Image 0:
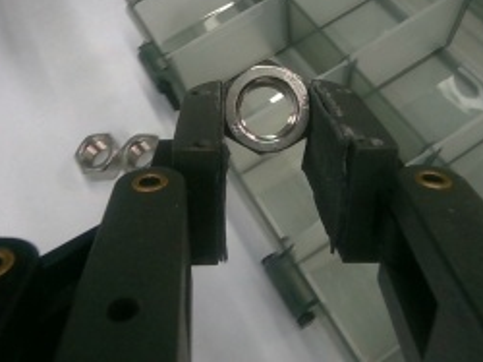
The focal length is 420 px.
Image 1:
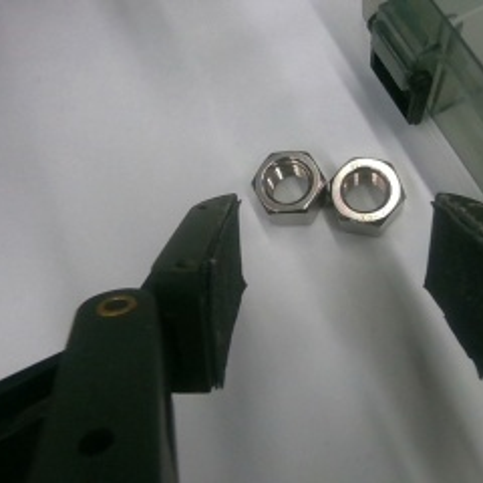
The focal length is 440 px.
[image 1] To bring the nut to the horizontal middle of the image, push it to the left.
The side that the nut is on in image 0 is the left.
